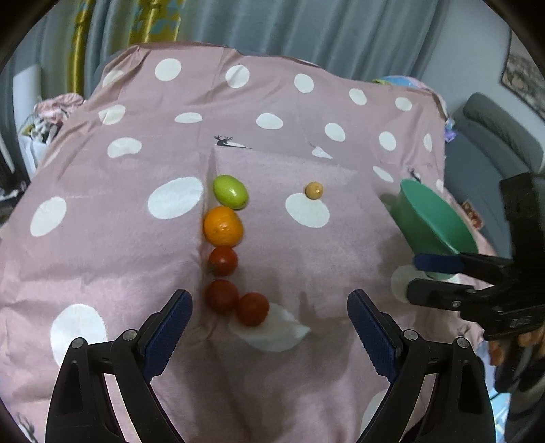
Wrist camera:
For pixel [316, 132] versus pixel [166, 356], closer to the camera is pixel [166, 356].
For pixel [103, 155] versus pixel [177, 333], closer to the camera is pixel [177, 333].
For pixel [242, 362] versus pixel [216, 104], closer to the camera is pixel [242, 362].
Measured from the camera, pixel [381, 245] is 26.9 cm away.
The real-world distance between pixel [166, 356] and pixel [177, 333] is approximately 1.6 cm.
